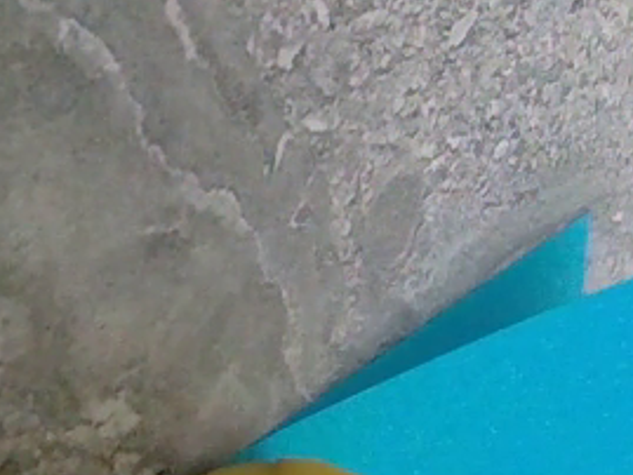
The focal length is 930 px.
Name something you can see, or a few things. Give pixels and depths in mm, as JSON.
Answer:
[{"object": "sheet", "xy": [551, 426], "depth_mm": 130}]

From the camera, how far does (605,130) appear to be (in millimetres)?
144

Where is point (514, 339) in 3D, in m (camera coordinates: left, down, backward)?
(-0.025, 0.013, -0.120)

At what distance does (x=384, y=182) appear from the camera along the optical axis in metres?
0.100

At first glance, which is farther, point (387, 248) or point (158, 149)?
point (387, 248)

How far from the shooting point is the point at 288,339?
0.094 m

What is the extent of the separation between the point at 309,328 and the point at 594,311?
5.1cm

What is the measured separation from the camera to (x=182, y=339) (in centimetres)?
8.2

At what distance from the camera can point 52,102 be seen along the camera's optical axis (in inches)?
2.53

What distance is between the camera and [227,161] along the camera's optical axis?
3.15 inches

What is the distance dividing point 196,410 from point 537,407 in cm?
5.8

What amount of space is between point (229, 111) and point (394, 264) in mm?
35

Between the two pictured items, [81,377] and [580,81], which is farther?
[580,81]

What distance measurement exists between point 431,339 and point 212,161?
0.048 m

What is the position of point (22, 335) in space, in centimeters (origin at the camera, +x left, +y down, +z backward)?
(2.2, 0.7, -6.8)

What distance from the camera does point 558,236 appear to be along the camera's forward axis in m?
0.141

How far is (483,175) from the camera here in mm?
117

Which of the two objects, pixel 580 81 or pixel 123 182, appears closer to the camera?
pixel 123 182
